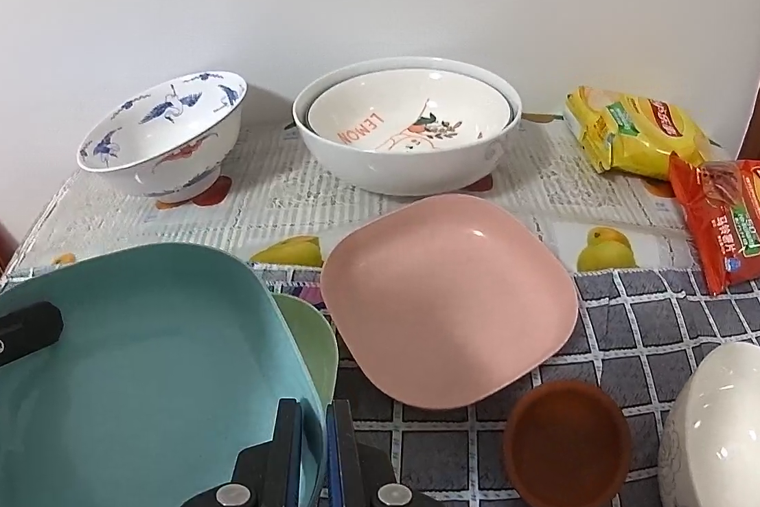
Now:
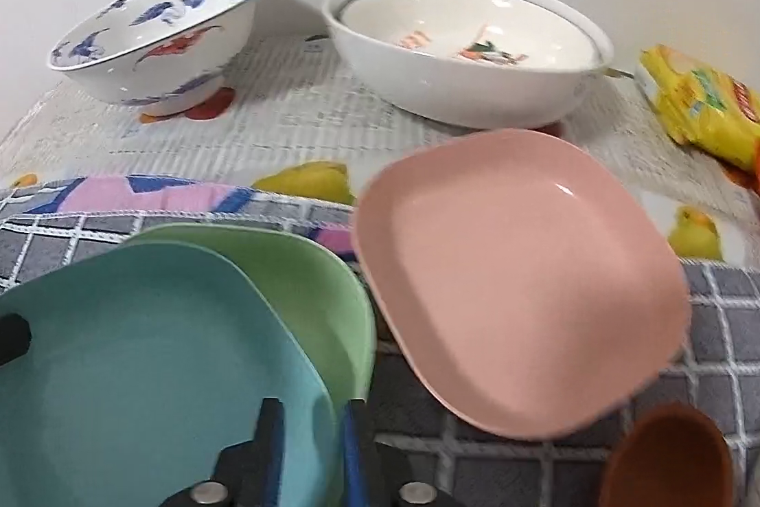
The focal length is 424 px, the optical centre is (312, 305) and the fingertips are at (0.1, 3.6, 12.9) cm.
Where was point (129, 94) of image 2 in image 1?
[147, 187]
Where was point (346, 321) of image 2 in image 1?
[320, 352]
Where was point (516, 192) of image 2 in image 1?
[444, 241]
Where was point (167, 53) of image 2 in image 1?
[178, 158]
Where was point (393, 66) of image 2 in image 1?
[346, 158]
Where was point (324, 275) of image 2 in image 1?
[303, 317]
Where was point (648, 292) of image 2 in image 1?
[546, 301]
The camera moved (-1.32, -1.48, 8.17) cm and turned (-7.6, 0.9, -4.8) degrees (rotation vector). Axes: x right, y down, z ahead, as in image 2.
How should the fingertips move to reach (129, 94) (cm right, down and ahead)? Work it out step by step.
Match in image 1: (147, 187)
Lens distortion: too large to triangulate
Depth ≈ 24.8 cm
Right of the camera ≈ -12.8 cm
Down from the camera ≈ -14.6 cm
From the fingertips = (right, down, depth) − fingertips = (-12.8, -14.6, 24.8) − (0.1, 3.6, 12.9) = (-12.9, -18.2, 11.9) cm
Would closing now pinch that exact spot? no
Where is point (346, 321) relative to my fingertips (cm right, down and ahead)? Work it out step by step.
Match in image 1: (320, 352)
Lens distortion: small
Without the rotation = (320, 352) rotated by (7.6, -0.9, 4.8) degrees = (312, 296)
Parallax in x = 312 − 346 = -34 px
Pixels from centre = 312 − 312 = 0 px
Depth = (focal length × move right − pixels from centre × move ahead) / parallax = (424 × (-1.32) − 0 × 8.17) / (-34) = (-559.68 − 0) / (-34) = -559.68 / (-34) = 16.5 cm
Right of the camera = (x − centre x) × depth / focal length = (346 − 312) × 16.5 / 424 = 1.3 cm
Down from the camera = (y − centre y) × depth / focal length = (321 − 305) × 16.5 / 424 = 0.6 cm
From the fingertips = (right, down, depth) − fingertips = (1.3, 0.6, 16.5) − (0.1, 3.6, 12.9) = (1.2, -3.0, 3.6) cm
Would closing now pinch that exact spot? no
